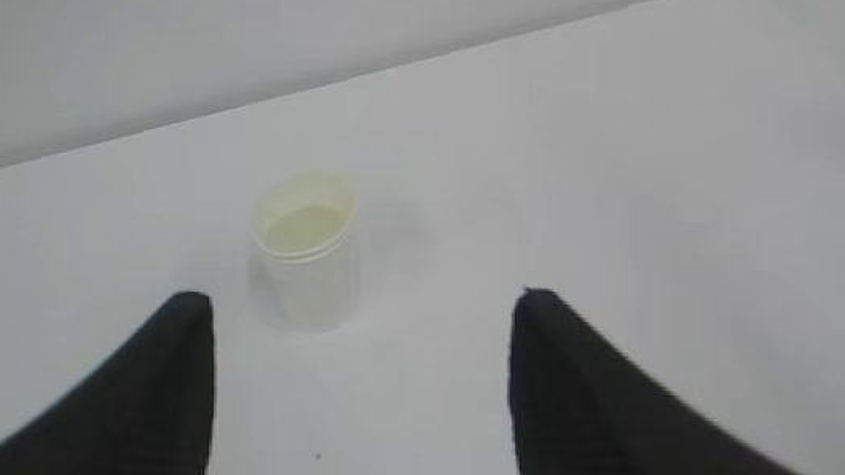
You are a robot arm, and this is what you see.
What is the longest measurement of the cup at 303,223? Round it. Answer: It's 0.10 meters long.
